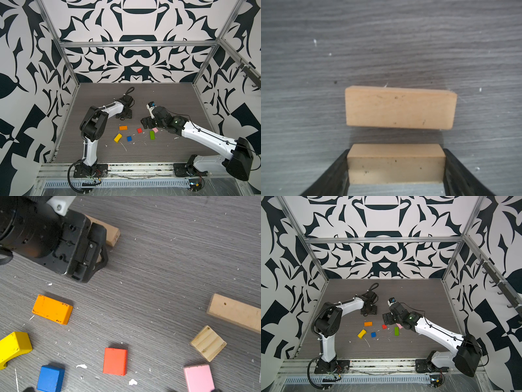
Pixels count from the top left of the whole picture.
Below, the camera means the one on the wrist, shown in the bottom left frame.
The span of the red block at <114, 361> from edge to edge is 29 millimeters.
Along the camera's viewing axis, the tan cube at <208, 343> is 224 millimeters out.
In this photo, of the long tan plank at <243, 314> and the yellow arch block at <6, 350>, the more distant one is the yellow arch block.
From the lens, the red block at <114, 361> is about 240 millimeters away.
The long tan plank at <243, 314> and the yellow arch block at <6, 350> are 316 millimeters apart.
Measured in 3D, the distance from the tan cube at <208, 343> to the orange block at <52, 309> is 219 millimeters.
